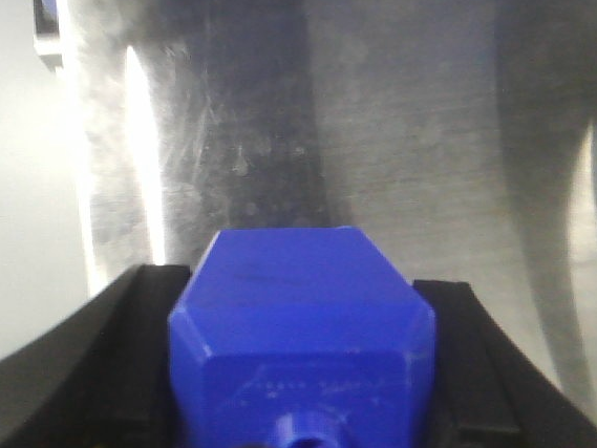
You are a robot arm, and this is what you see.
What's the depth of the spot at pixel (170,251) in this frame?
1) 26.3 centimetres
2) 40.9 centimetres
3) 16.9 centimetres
1)
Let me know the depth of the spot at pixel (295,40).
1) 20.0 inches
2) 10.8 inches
2)
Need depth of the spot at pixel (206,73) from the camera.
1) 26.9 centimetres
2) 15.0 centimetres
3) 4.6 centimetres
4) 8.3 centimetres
1)
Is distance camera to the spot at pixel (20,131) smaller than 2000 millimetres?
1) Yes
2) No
1)
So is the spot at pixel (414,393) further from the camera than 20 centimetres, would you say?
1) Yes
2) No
2)
